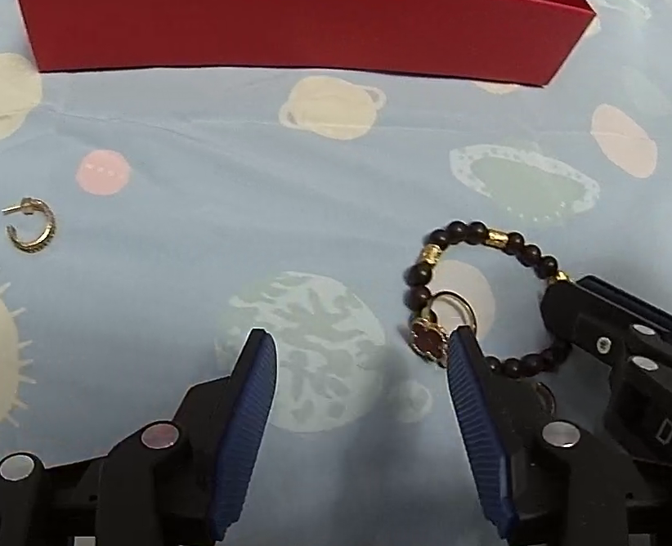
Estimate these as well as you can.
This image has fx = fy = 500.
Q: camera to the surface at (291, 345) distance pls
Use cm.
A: 15.0
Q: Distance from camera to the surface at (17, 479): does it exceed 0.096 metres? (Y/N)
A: N
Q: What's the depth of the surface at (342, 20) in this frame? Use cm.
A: 17.2
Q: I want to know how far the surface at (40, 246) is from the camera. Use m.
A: 0.143
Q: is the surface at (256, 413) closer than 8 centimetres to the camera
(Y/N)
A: N
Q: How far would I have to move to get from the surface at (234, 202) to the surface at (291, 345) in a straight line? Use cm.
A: 5.2
